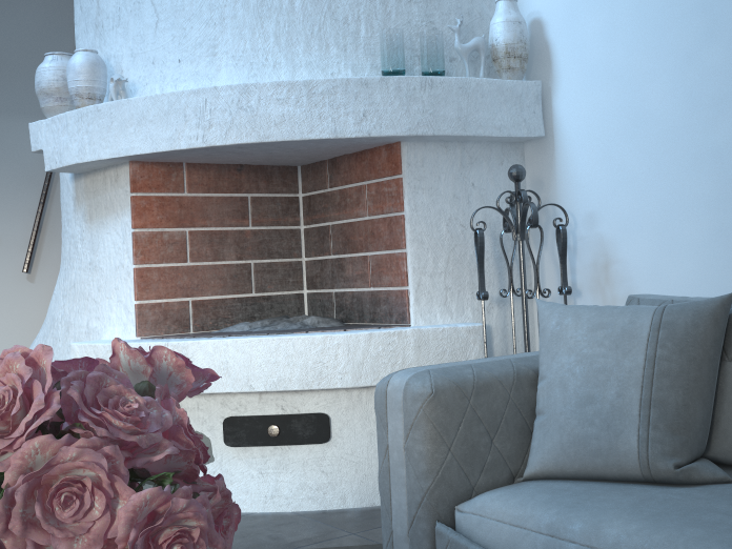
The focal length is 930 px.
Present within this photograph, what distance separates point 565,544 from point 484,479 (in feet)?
1.33

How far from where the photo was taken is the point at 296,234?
419cm

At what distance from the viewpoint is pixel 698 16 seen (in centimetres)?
304

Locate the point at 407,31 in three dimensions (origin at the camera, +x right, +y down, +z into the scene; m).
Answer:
(0.16, -0.96, 3.62)

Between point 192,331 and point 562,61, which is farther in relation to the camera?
point 192,331

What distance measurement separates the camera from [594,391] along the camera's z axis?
87.9 inches

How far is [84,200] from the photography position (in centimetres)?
411

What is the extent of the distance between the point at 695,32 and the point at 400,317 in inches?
59.1

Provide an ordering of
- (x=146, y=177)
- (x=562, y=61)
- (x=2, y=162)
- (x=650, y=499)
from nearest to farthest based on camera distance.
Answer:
(x=650, y=499) → (x=562, y=61) → (x=146, y=177) → (x=2, y=162)

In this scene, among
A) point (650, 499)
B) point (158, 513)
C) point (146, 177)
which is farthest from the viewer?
point (146, 177)

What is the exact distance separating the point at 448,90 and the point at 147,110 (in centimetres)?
115

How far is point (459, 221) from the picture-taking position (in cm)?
364

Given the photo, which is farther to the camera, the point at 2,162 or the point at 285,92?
the point at 2,162

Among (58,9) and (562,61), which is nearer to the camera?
(562,61)

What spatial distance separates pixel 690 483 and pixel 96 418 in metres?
1.81

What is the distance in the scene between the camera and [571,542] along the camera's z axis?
6.46 ft

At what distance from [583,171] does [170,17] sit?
1745 mm

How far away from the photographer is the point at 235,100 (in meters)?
3.47

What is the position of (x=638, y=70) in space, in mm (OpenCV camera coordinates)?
(982, -732, 3272)

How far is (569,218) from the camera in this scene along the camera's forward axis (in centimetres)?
360

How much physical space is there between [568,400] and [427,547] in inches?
19.5

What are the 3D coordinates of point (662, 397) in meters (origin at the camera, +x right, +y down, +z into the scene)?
(0.69, 0.29, 2.16)

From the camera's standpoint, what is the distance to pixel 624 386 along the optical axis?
7.21ft
